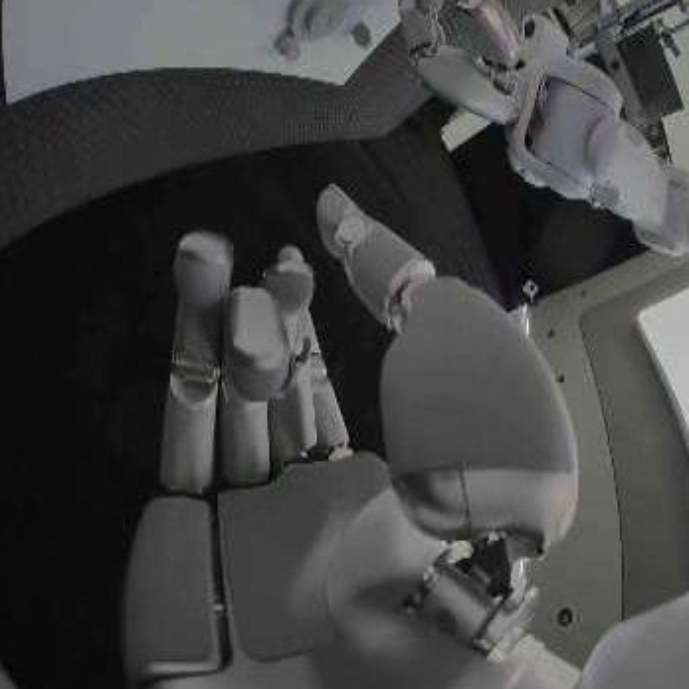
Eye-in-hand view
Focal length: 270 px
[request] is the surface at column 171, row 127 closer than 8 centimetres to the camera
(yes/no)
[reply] No.
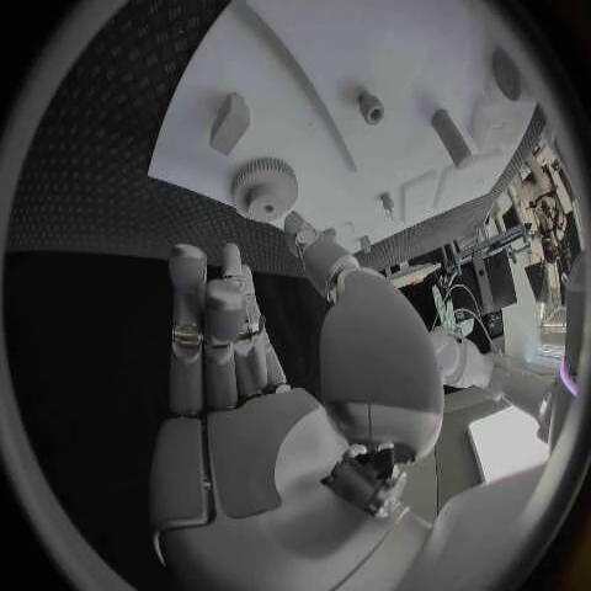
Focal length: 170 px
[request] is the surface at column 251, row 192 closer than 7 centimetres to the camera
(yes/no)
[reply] No.
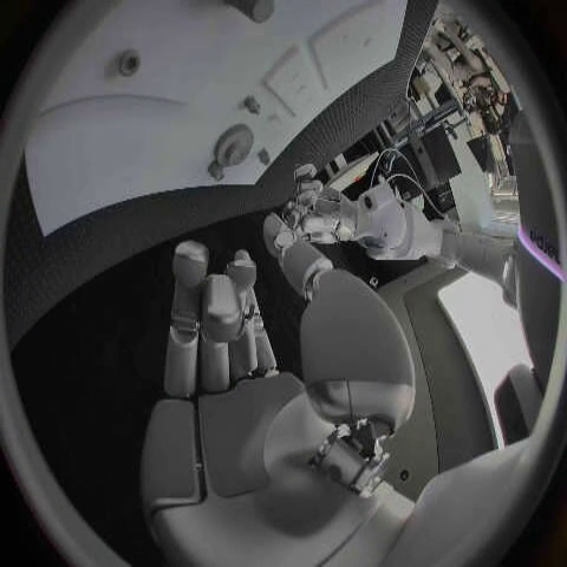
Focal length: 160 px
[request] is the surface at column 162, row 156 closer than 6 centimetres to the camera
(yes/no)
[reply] No.
